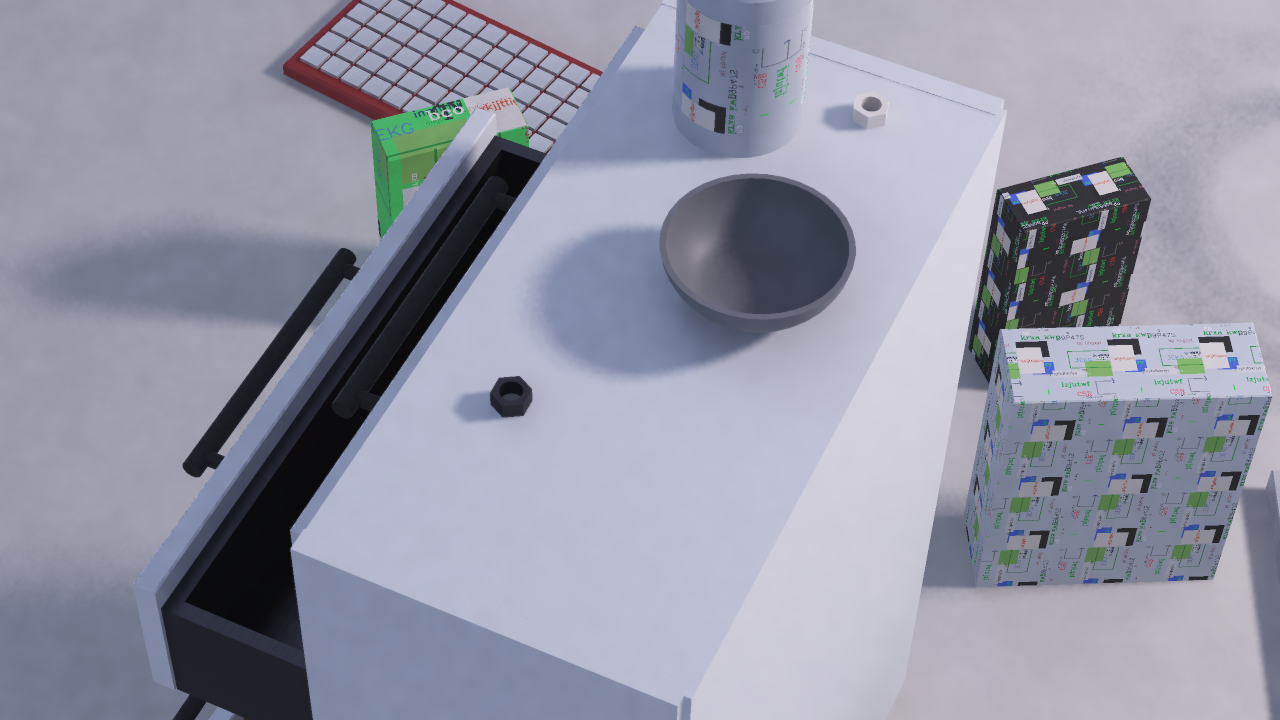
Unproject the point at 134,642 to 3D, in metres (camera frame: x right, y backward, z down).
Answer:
(-0.319, -1.693, 0.178)

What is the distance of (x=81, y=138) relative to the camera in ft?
6.479

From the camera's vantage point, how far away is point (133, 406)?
1.815 meters

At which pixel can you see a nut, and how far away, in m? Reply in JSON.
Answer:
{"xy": [511, 388], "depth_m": 1.178}

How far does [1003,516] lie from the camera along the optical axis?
1.676 metres

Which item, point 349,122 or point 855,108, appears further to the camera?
point 349,122

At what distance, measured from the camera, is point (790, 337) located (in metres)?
1.205

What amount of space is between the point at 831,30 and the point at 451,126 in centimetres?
43.1

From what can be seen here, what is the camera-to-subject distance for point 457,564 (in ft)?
3.680

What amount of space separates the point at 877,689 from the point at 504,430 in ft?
1.612

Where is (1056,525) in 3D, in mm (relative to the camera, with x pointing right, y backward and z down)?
(262, -1686, 104)

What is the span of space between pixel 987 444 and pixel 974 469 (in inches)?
2.04

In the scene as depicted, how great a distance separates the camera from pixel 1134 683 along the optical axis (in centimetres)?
169.0

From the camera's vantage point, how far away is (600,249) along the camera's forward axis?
123.7 centimetres

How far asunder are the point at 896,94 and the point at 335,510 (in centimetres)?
36.1

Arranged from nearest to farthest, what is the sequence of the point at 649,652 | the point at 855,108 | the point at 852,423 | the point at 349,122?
the point at 649,652, the point at 852,423, the point at 855,108, the point at 349,122

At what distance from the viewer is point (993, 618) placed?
1.720 m

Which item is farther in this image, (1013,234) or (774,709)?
(1013,234)
